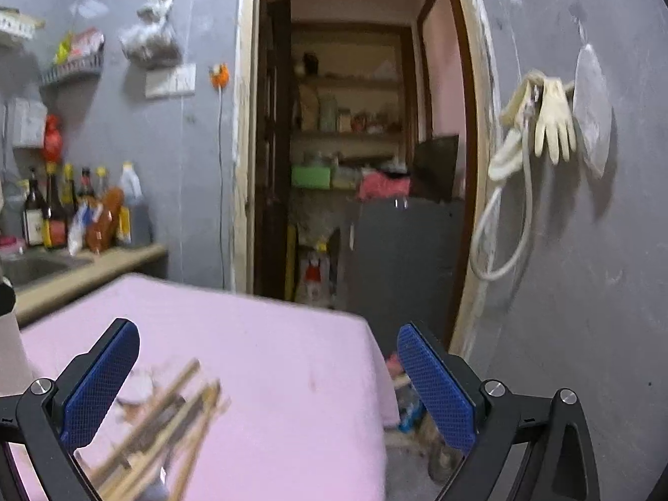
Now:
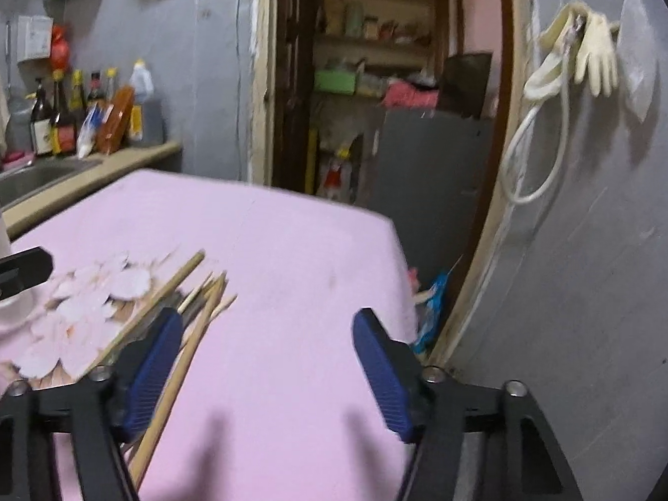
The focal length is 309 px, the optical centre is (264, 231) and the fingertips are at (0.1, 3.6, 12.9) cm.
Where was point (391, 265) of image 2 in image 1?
[368, 363]
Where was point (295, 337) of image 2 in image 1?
[285, 434]
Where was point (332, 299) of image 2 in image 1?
[316, 399]
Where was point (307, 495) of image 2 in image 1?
out of view
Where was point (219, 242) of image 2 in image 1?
[211, 352]
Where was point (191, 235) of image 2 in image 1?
[185, 346]
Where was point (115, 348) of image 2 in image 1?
[128, 445]
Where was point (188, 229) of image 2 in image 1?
[182, 340]
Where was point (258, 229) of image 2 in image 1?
[245, 339]
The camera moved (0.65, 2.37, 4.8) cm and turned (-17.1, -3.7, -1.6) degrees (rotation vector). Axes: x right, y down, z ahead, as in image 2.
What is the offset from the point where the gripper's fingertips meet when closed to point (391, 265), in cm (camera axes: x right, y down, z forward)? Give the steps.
Same point in image 1: (368, 363)
Lens distortion: too large to triangulate
Estimated depth ≈ 33.1 cm
Right of the camera ≈ 14.5 cm
Down from the camera ≈ 3.8 cm
From the fingertips = (right, down, depth) − fingertips = (14.5, 3.8, 33.1) − (0.1, 3.6, 12.9) = (14.4, 0.2, 20.2) cm
Would the fingertips close on that exact spot? no
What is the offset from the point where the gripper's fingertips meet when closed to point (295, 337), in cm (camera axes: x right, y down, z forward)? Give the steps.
Same point in image 1: (285, 434)
Lens distortion: too large to triangulate
Estimated depth ≈ 22.8 cm
Right of the camera ≈ 2.4 cm
Down from the camera ≈ 8.1 cm
From the fingertips = (right, down, depth) − fingertips = (2.4, 8.1, 22.8) − (0.1, 3.6, 12.9) = (2.3, 4.5, 9.9) cm
Would the fingertips close on that exact spot? no
